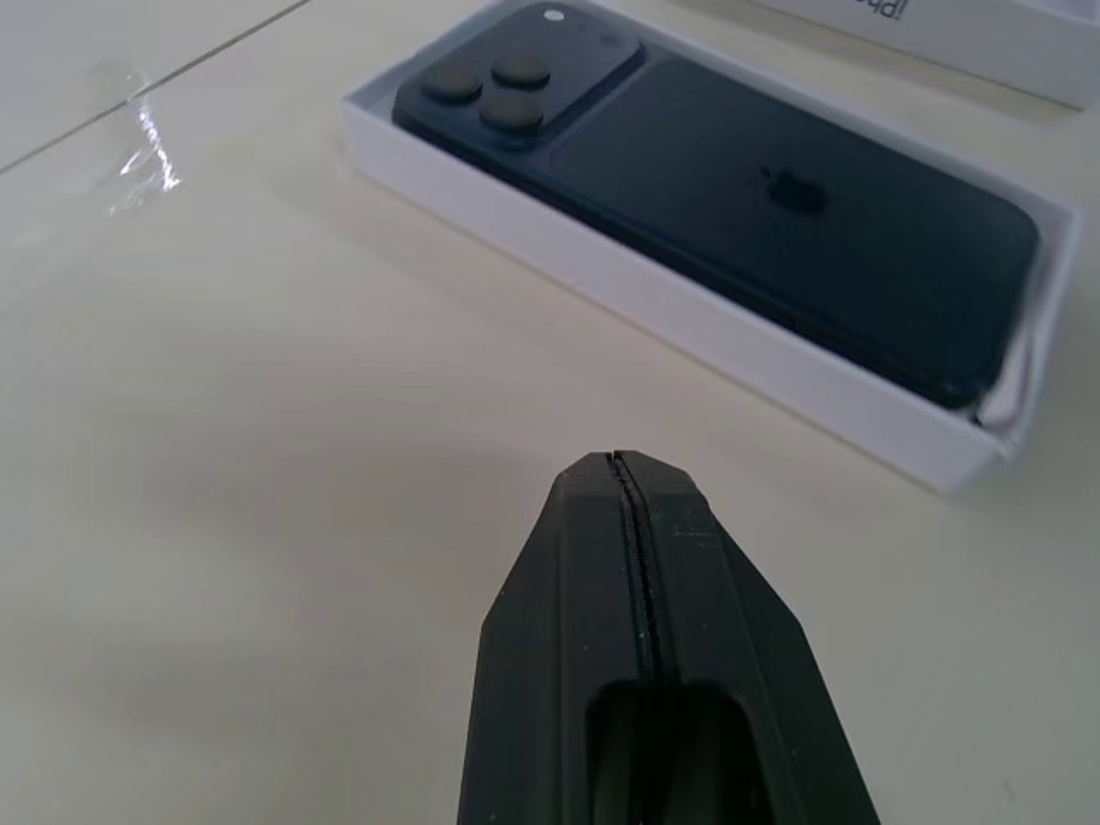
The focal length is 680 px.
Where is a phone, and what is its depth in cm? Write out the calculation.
Position in the image: (774, 191)
Edges: (459, 46), (1014, 323)
Size in pixels = √((1014 - 459)² + (323 - 46)²) = 620 px
Physical size ≈ 16.2 cm
Depth = focal length × physical size / size in pixels = 680 × 16.2 / 620 = 17.8 cm
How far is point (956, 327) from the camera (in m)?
0.149
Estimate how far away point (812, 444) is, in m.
0.154
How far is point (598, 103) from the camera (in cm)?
18.5
